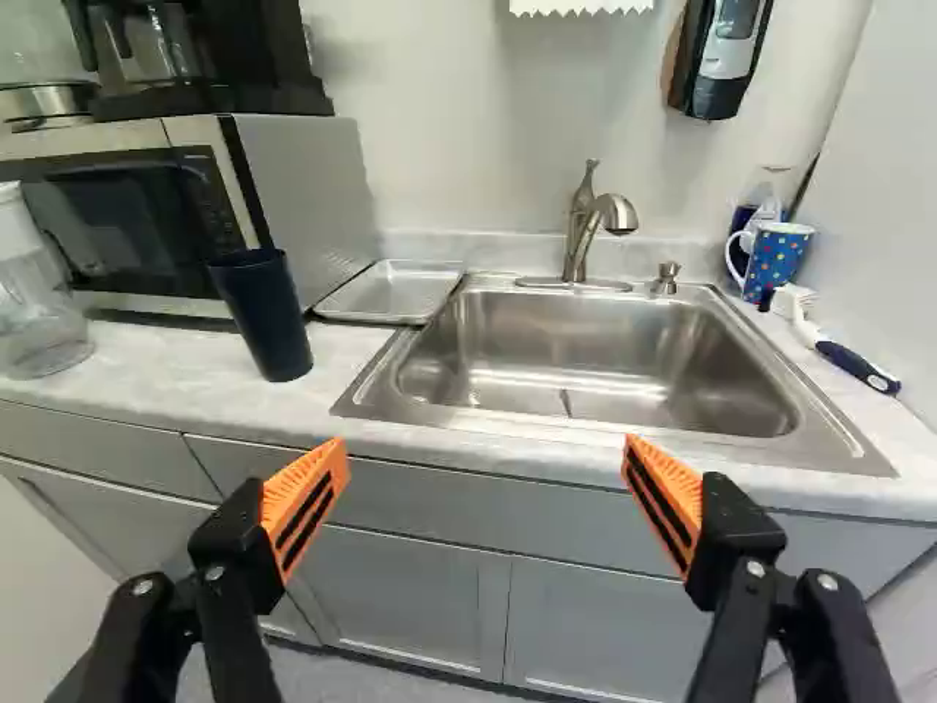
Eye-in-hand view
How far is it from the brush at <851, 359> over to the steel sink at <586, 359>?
430 mm
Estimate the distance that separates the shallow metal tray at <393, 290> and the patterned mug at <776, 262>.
752 mm
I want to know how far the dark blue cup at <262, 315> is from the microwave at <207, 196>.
207 mm
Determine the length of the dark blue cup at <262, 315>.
181 mm
